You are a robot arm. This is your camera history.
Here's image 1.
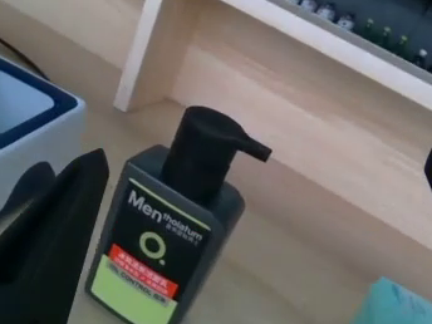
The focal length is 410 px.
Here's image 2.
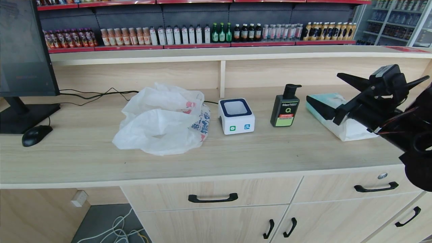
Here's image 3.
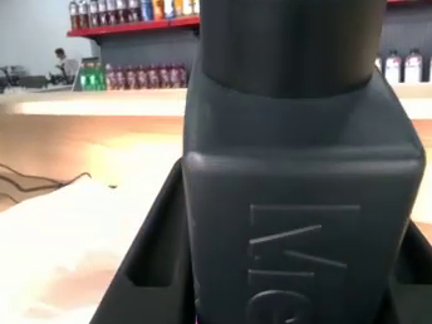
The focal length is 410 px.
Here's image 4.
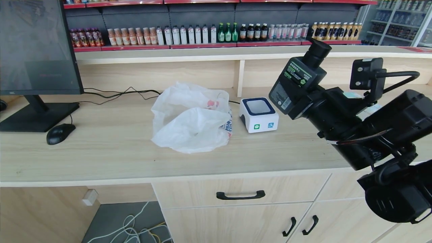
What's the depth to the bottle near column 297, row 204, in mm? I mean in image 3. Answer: 61
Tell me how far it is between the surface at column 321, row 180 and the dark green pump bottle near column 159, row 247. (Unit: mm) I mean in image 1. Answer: 327
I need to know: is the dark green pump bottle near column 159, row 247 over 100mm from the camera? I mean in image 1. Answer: Yes.
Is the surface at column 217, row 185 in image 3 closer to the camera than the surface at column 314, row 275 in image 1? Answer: Yes.
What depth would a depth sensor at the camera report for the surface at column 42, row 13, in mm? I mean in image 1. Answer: 610
